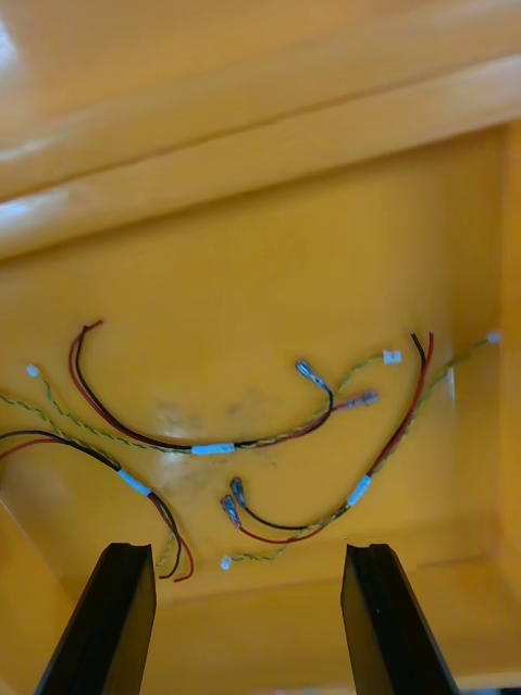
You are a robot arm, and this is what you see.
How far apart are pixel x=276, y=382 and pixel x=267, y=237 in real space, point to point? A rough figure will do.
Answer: 0.07 m
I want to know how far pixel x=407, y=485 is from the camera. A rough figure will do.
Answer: 0.26 m
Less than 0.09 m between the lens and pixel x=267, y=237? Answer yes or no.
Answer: no
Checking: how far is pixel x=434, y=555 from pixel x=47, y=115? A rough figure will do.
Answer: 0.33 m
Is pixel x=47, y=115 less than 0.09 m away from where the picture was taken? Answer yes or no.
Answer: no
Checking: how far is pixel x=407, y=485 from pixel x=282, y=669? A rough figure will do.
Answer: 0.14 m
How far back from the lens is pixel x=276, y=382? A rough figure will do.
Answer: 0.22 m
